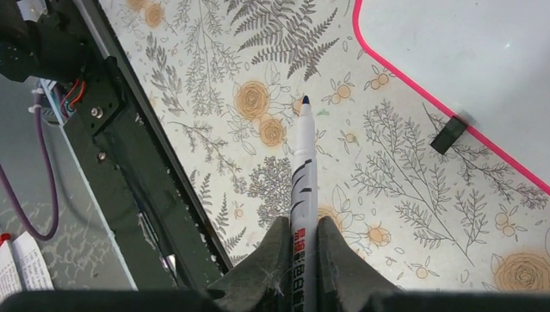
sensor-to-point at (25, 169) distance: 57.4 cm
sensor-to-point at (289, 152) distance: 36.5 cm
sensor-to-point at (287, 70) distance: 37.0 cm
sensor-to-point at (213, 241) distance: 41.2 cm
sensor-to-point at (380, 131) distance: 32.2 cm
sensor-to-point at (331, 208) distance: 34.1 cm
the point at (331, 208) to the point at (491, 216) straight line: 13.4 cm
